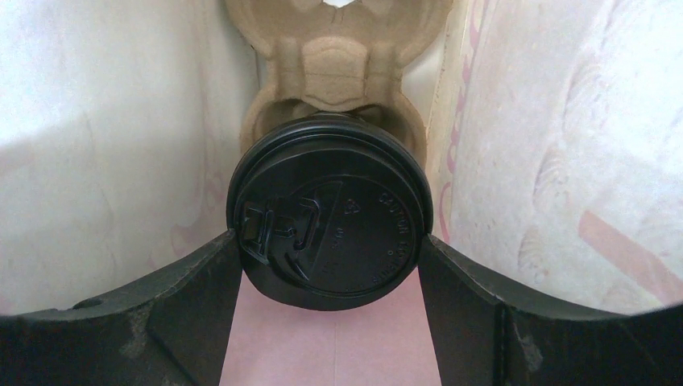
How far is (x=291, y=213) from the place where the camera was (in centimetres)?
13.7

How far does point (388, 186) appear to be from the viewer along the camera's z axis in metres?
0.134

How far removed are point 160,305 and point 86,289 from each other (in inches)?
6.36

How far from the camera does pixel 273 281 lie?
144 mm

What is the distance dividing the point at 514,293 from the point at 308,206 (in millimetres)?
78

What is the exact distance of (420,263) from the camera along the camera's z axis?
143mm

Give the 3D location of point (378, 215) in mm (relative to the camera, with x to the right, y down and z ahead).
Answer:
(16, 7, 137)

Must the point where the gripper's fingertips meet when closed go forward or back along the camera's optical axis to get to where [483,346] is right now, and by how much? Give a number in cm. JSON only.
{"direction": "back", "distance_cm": 6.7}

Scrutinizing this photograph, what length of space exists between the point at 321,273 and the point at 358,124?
63mm

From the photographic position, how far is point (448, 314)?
0.108 m

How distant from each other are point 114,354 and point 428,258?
102 millimetres

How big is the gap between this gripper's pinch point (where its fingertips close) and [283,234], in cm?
2.1

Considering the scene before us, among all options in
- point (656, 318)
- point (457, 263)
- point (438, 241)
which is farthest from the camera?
point (438, 241)

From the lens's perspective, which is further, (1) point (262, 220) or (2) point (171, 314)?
(1) point (262, 220)

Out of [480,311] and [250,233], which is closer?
[480,311]

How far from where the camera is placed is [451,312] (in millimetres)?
104

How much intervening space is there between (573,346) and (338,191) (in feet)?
0.304

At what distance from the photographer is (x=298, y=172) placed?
13.1 centimetres

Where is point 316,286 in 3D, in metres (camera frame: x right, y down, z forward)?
(-0.009, 0.038, 0.147)

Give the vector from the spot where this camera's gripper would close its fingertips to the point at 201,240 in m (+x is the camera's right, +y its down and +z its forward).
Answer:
(-0.088, 0.011, 0.085)

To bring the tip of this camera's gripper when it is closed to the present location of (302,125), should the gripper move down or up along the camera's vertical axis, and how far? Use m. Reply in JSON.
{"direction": "up", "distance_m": 0.046}

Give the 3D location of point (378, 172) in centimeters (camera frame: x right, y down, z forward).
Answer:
(1.5, -0.9, 13.2)

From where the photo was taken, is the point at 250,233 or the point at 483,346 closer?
the point at 483,346

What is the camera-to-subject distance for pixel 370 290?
14.8 centimetres

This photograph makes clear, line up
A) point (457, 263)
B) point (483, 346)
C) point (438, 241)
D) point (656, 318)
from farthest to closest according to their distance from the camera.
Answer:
1. point (438, 241)
2. point (457, 263)
3. point (483, 346)
4. point (656, 318)

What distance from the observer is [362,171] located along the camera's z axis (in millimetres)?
132

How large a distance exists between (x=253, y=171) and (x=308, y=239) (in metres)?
0.034
